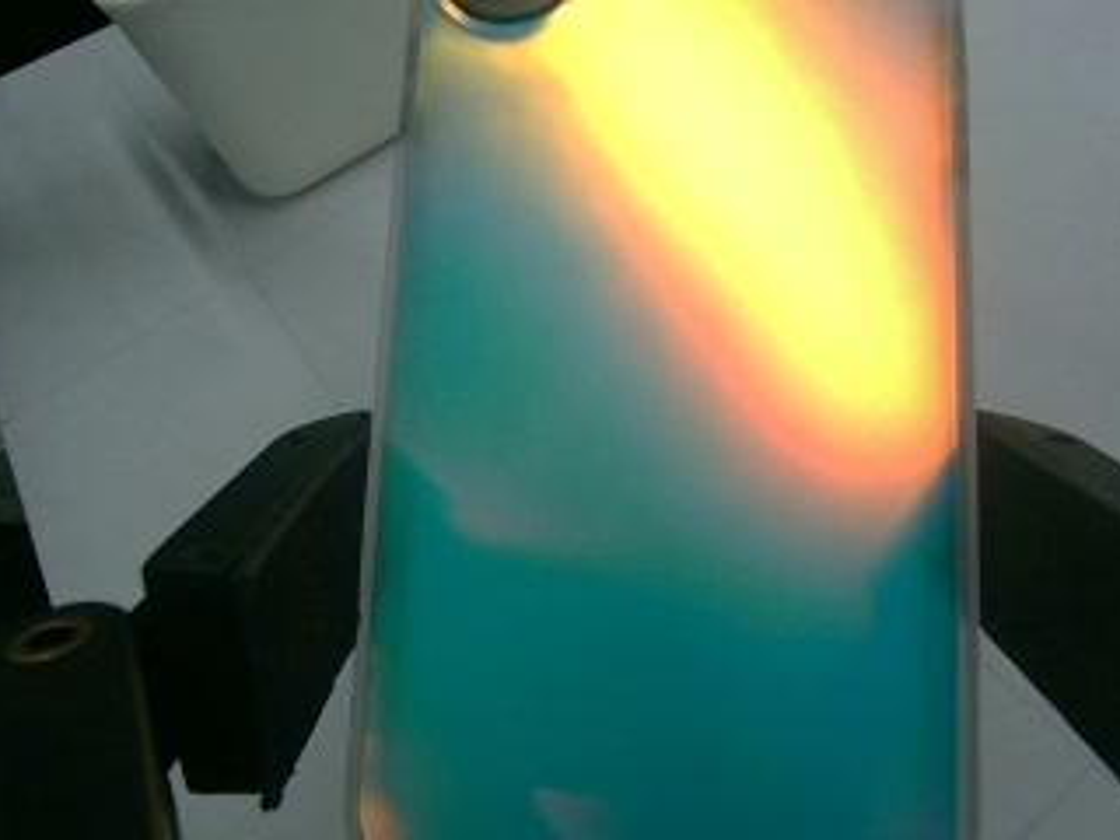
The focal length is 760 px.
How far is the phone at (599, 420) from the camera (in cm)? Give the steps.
Actual span ~ 6.6 cm
Edges: (379, 420), (967, 420)
Apparent span = 967 - 379 = 588 px
Distance from the camera = focal length * actual span / apparent span = 760 * 6.6 / 588 = 8.5 cm
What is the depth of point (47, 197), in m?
0.359
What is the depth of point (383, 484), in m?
0.085
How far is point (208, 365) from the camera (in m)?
0.284
